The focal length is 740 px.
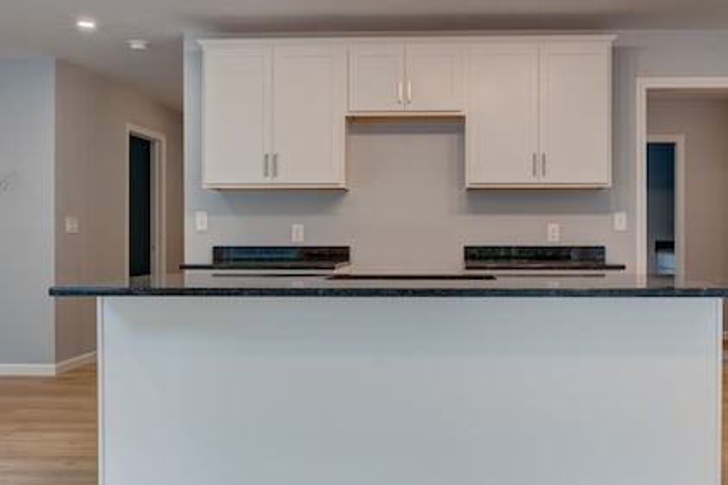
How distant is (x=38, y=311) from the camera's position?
5634 millimetres

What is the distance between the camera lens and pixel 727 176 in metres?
6.71

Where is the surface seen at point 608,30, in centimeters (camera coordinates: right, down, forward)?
(151, -131, 450)

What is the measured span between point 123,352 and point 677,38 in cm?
372

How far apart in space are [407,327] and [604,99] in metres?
2.46

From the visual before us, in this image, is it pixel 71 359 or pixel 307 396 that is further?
pixel 71 359

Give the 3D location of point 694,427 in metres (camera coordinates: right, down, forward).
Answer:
(1.10, 0.62, 2.40)

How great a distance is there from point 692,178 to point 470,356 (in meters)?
5.15

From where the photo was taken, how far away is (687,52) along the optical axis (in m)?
4.49

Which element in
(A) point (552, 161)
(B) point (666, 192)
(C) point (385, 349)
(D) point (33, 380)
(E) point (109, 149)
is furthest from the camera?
(B) point (666, 192)

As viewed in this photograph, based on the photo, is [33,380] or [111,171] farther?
[111,171]

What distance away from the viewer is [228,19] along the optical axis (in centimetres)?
449

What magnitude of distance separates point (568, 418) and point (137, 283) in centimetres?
151

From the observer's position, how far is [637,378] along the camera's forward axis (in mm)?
2420

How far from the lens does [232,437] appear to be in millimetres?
2601

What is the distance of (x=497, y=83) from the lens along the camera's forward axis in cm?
437

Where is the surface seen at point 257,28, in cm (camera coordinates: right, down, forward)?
(-64, -131, 464)

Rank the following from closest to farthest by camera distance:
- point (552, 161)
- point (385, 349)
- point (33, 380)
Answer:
point (385, 349) → point (552, 161) → point (33, 380)

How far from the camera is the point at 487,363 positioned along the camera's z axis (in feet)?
8.14

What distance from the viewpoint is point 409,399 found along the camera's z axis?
2521 millimetres

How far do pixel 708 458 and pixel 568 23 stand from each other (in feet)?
9.38

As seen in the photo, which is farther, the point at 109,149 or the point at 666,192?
the point at 666,192

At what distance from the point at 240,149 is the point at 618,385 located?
2868mm
